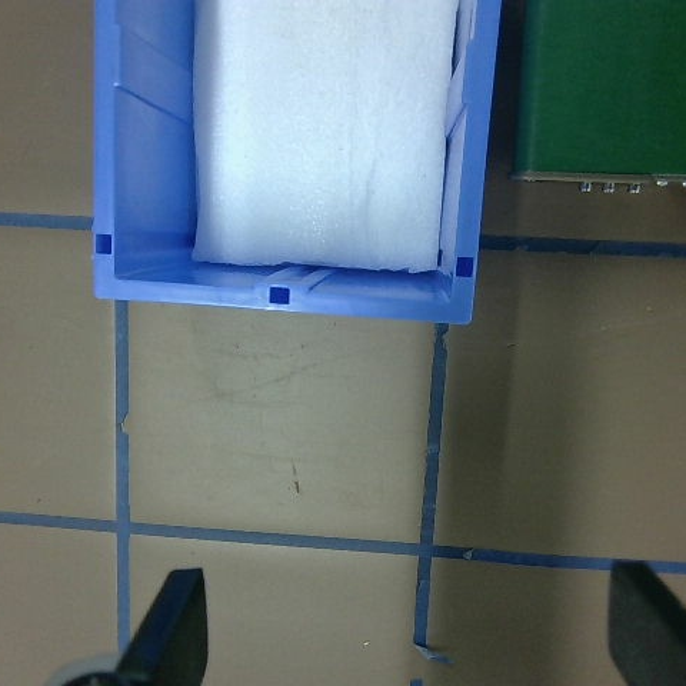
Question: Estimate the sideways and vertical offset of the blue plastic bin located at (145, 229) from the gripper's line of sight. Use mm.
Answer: 134 millimeters left, then 99 millimeters up

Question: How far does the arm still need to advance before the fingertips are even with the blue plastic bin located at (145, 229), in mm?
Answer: Approx. 235 millimeters

